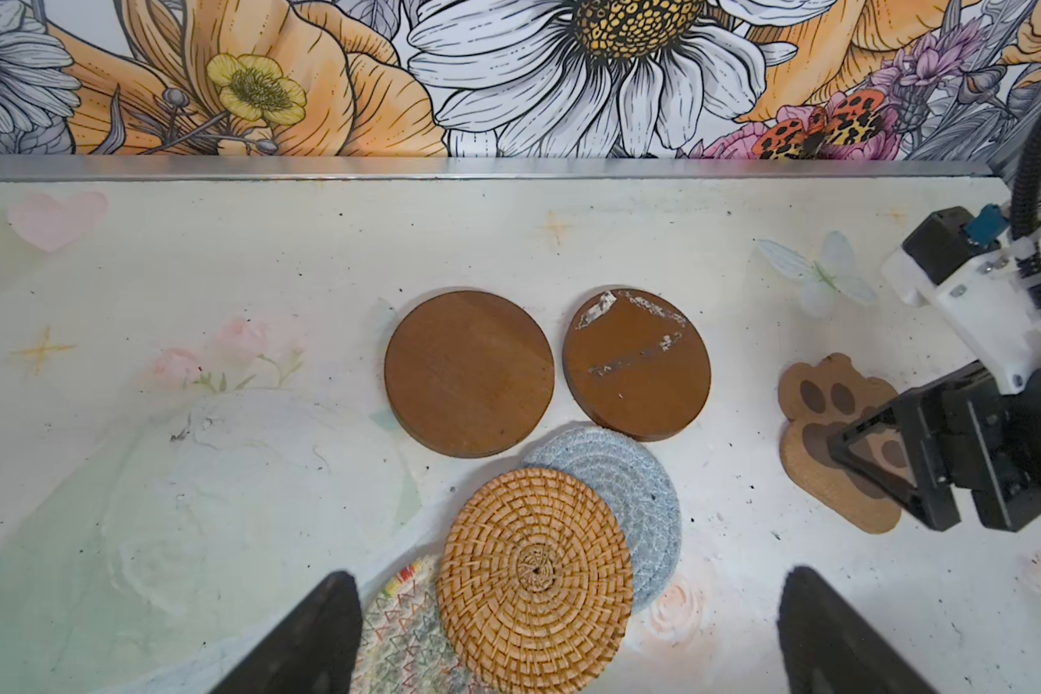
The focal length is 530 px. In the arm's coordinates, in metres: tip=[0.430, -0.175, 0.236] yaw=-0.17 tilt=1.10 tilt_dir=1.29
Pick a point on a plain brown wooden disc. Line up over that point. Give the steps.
Plain brown wooden disc: at (470, 370)
Where the gripper would land: (477, 672)
Gap right in the picture ≈ -0.019 m
Gap up in the picture ≈ 0.155 m
Picture right, in the arm's axes = (cos(yaw), sin(yaw)) = (cos(-0.17), sin(-0.17)) = (0.986, -0.169)
Picture up, in the arm's axes = (-sin(yaw), cos(yaw)) = (0.169, 0.986)
Move = gap right * picture right + gap up * picture up = -0.019 * (0.986, -0.169) + 0.155 * (0.169, 0.986) = (0.007, 0.156) m
New position = tip + move = (0.430, -0.175) + (0.007, 0.156) = (0.437, -0.019) m
Length of the move = sqrt(0.007^2 + 0.156^2) = 0.156 m
Lined up already (within 0.02 m)? 0.156 >= 0.02, so no
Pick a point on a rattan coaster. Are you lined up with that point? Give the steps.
Rattan coaster: at (538, 571)
Where the gripper would land: (477, 672)
Gap right in the picture ≈ 0.029 m
Gap up in the picture ≈ 0.044 m
Picture right, in the arm's axes = (cos(yaw), sin(yaw)) = (cos(-0.17), sin(-0.17)) = (0.986, -0.169)
Picture up, in the arm's axes = (-sin(yaw), cos(yaw)) = (0.169, 0.986)
Move = gap right * picture right + gap up * picture up = 0.029 * (0.986, -0.169) + 0.044 * (0.169, 0.986) = (0.036, 0.038) m
New position = tip + move = (0.430, -0.175) + (0.036, 0.038) = (0.466, -0.137) m
Length of the move = sqrt(0.036^2 + 0.038^2) = 0.052 m
Lined up (within 0.02 m)? 0.052 >= 0.02, so no
